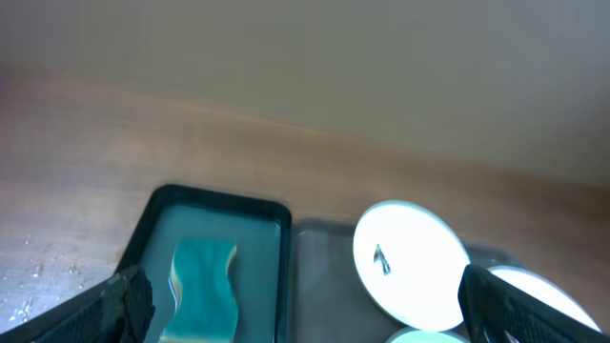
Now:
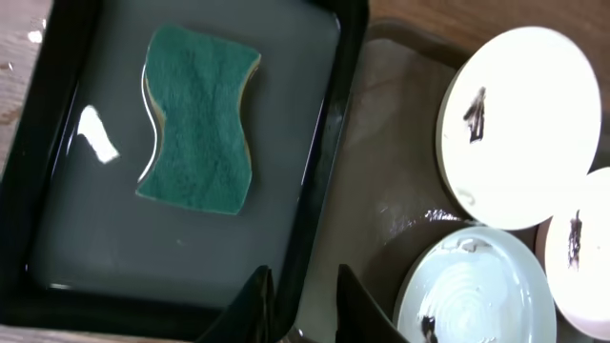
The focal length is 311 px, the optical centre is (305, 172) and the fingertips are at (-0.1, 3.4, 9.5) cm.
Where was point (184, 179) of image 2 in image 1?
[195, 318]
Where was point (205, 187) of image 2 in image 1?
[209, 322]
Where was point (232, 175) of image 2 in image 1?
[225, 313]
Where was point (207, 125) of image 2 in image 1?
[208, 286]
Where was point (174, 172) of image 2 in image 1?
[189, 315]
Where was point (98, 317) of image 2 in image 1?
out of view
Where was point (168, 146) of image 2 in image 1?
[184, 299]
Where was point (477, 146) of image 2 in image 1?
[389, 276]
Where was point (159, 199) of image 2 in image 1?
[178, 335]
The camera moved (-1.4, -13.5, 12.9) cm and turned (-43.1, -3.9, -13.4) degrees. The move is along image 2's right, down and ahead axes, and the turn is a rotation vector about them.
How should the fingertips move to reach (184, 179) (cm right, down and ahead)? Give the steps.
Same point in image 1: (195, 318)
Lens distortion: small
Without the rotation = (195, 318) rotated by (43.1, 3.9, 13.4) degrees = (220, 47)
Disparity in y = 47 - 179 = -132 px
Pixels from centre = 47 - 172 = -125 px
Depth = (focal length · move down - pixels from centre · move ahead) / disparity = (311 · (-13.5) - (-125) · 12.9) / (-132) = (-4198.5 - (-1612.5)) / (-132) = -2586 / (-132) = 19.6 cm
Right of the camera = (x - centre x) · depth / focal length = (184 - 305) · 19.6 / 311 = -7.6 cm
Down from the camera = (y - centre y) · depth / focal length = (179 - 172) · 19.6 / 311 = 0.4 cm
From the fingertips = (right, down, depth) - fingertips = (-7.6, 0.4, 19.6) - (-0.1, 3.4, 9.5) = (-7.5, -3.0, 10.1) cm
Between the fingers? no
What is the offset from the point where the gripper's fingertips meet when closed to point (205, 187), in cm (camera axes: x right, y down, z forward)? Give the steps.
Same point in image 1: (209, 322)
Lens distortion: small
Without the rotation = (209, 322) rotated by (43.1, 3.9, 13.4) degrees = (233, 54)
Disparity in y = 54 - 187 = -133 px
Pixels from centre = 54 - 172 = -118 px
Depth = (focal length · move down - pixels from centre · move ahead) / disparity = (311 · (-13.5) - (-118) · 12.9) / (-133) = (-4198.5 - (-1522.2)) / (-133) = -2676.3 / (-133) = 20.1 cm
Right of the camera = (x - centre x) · depth / focal length = (205 - 305) · 20.1 / 311 = -6.5 cm
Down from the camera = (y - centre y) · depth / focal length = (187 - 172) · 20.1 / 311 = 1.0 cm
From the fingertips = (right, down, depth) - fingertips = (-6.5, 1.0, 20.1) - (-0.1, 3.4, 9.5) = (-6.4, -2.4, 10.6) cm
Between the fingers? no
